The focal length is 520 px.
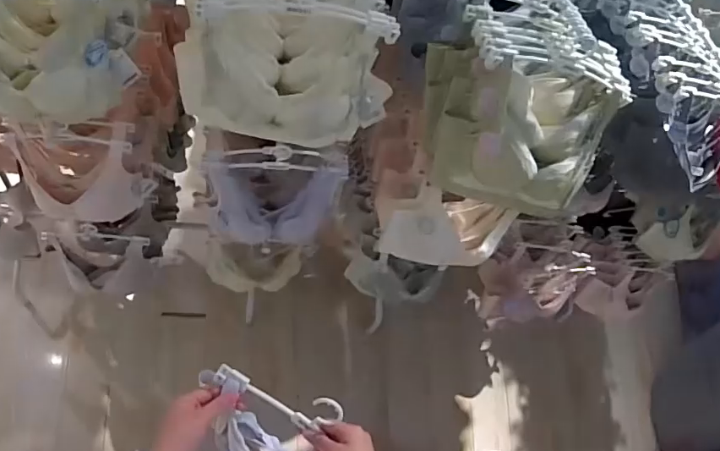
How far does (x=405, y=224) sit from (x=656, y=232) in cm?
75.6

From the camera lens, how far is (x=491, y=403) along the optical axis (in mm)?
1620

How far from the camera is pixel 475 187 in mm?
822

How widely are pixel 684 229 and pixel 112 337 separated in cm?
168.8

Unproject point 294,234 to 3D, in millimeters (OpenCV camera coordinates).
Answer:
(-126, 18, 995)

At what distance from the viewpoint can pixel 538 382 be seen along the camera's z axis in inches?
67.74

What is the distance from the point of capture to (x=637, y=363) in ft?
5.857

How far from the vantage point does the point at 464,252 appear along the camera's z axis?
1027 mm

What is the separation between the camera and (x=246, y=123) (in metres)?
0.743

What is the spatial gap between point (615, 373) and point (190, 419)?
68.23 inches

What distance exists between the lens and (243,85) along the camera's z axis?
697mm

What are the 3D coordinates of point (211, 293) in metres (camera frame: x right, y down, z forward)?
(-0.462, 0.217, 1.581)

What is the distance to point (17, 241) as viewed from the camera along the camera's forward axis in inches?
44.44

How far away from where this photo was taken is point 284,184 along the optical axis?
997 millimetres

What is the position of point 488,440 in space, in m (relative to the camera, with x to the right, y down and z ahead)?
(0.450, 0.675, 1.551)
